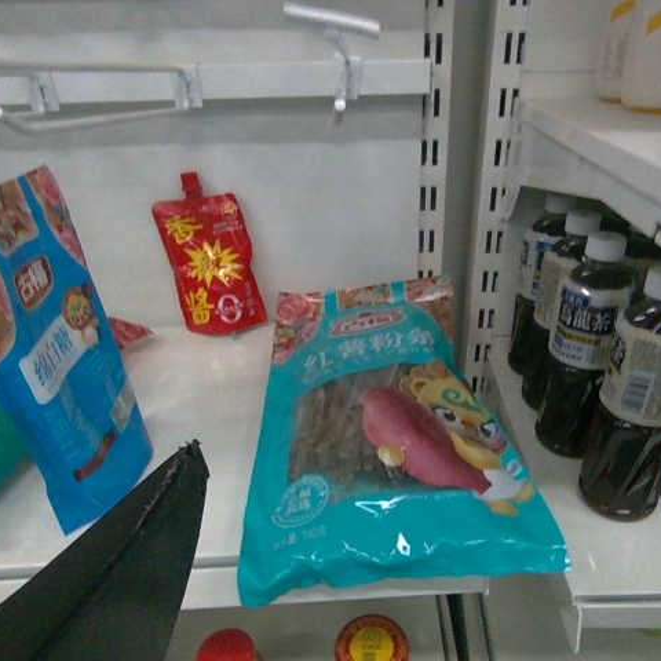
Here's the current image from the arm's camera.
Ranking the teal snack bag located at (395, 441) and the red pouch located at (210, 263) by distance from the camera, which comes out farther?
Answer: the red pouch
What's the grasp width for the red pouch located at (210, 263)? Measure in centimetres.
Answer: 8.9 centimetres
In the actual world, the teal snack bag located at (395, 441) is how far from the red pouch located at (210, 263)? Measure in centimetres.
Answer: 32.2 centimetres
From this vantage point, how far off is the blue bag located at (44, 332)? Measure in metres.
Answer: 0.348 metres
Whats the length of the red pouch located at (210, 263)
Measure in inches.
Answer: 6.8 inches
